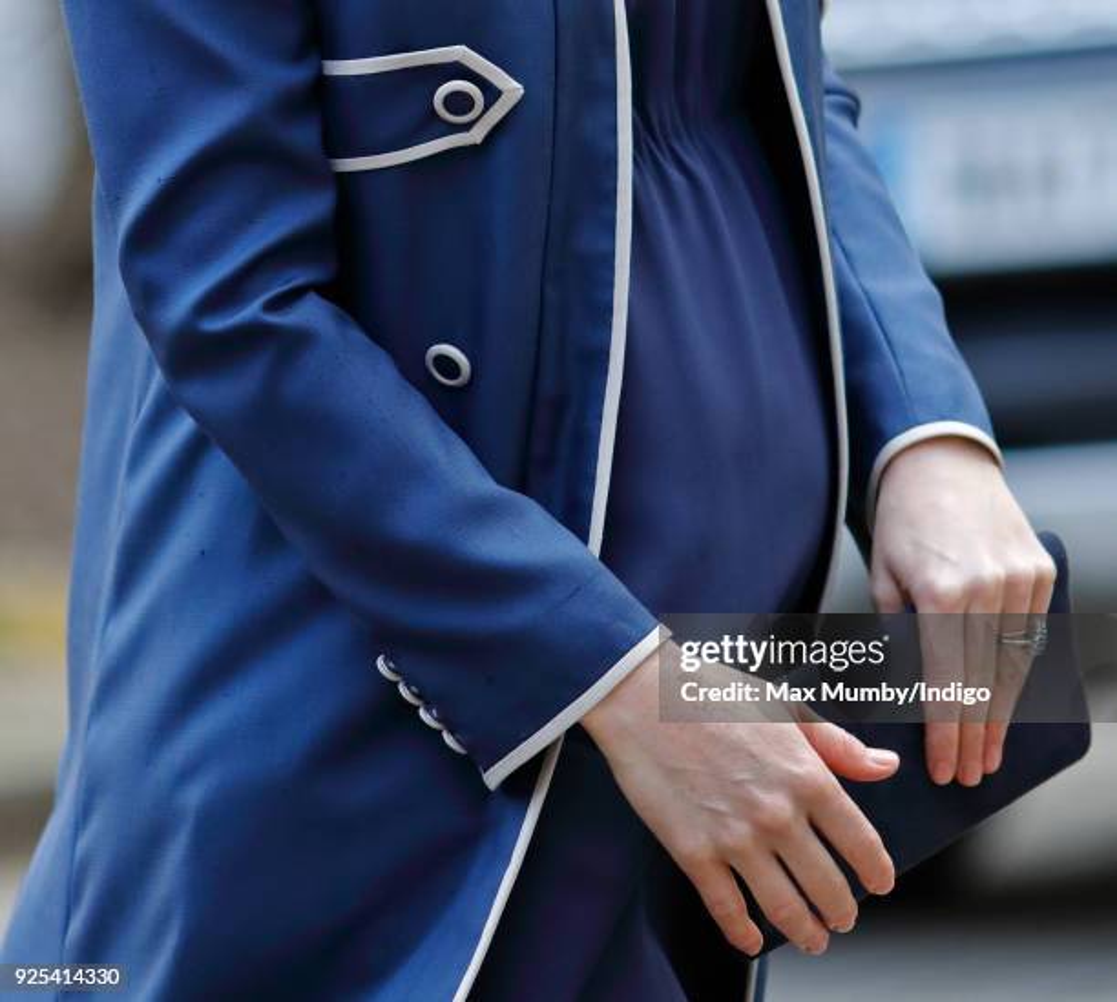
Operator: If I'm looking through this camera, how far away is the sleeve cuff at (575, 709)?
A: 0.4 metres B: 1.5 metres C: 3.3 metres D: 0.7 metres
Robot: B: 1.5 metres
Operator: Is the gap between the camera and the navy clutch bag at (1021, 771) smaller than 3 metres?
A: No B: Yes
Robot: B: Yes
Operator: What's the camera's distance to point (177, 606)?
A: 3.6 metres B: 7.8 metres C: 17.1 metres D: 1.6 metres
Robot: D: 1.6 metres
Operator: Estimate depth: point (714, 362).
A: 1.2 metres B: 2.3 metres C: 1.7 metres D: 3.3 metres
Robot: C: 1.7 metres
